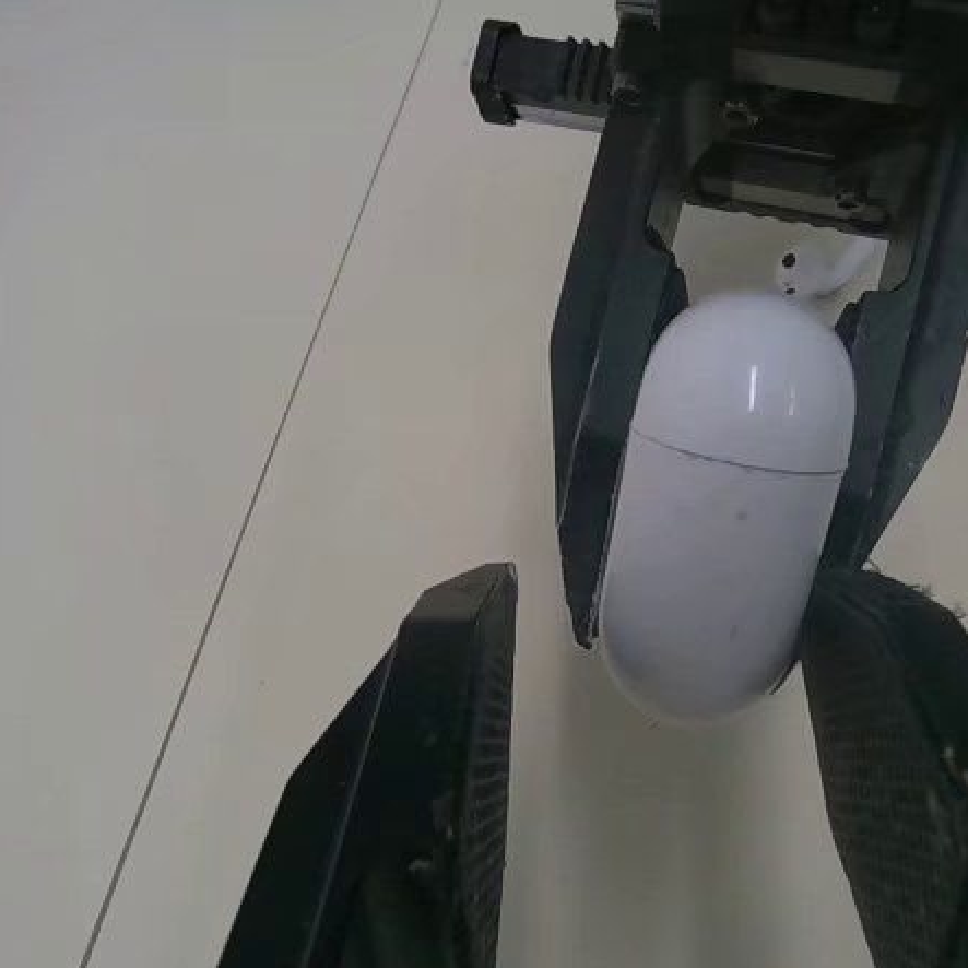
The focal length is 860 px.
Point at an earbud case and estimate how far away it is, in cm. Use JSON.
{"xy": [724, 510], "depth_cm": 8.0}
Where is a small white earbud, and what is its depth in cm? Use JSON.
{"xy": [820, 263], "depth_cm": 25.3}
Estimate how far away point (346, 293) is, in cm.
29.7
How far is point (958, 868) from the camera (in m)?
0.061
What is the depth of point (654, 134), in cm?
11.2
